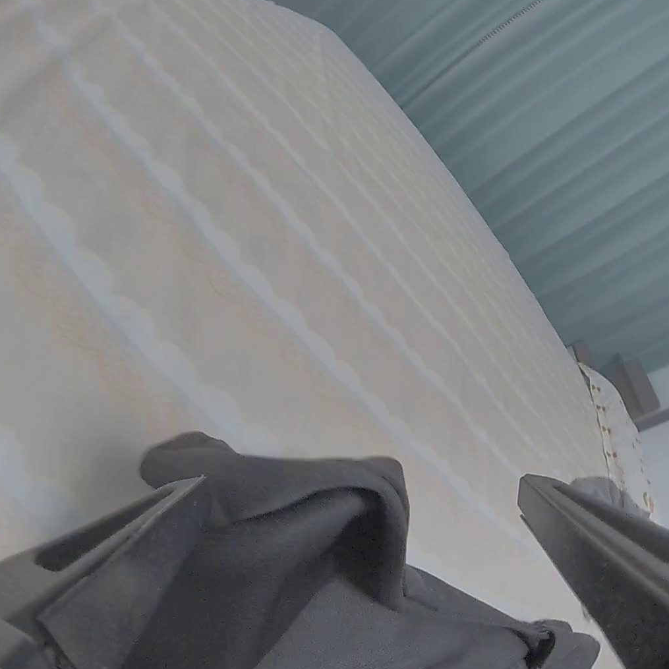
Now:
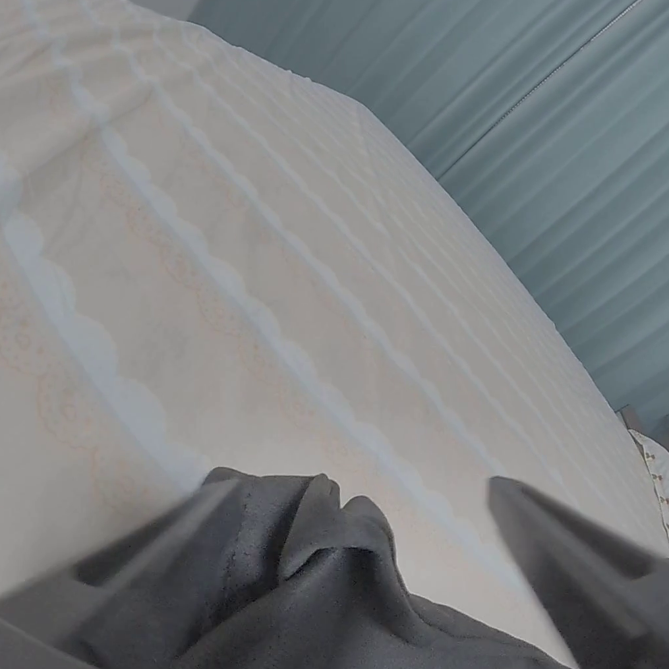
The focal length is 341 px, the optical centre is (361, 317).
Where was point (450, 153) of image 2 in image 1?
[418, 80]
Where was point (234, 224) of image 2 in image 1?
[178, 136]
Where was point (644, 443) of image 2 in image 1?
[591, 376]
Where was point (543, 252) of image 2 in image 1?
[506, 185]
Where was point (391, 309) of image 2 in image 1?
[322, 214]
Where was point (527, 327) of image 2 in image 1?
[476, 252]
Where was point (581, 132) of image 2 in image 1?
[552, 70]
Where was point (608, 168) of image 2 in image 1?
[577, 108]
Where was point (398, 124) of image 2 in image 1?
[366, 49]
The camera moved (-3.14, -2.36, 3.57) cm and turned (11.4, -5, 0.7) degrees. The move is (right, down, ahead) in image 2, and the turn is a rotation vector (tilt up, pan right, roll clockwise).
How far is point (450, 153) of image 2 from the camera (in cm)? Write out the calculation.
In image 1: (418, 80)
Lens distortion: too large to triangulate
Depth: about 118.2 cm
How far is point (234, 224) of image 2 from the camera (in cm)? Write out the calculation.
In image 1: (178, 136)
Lens distortion: too large to triangulate
Depth: about 19.3 cm
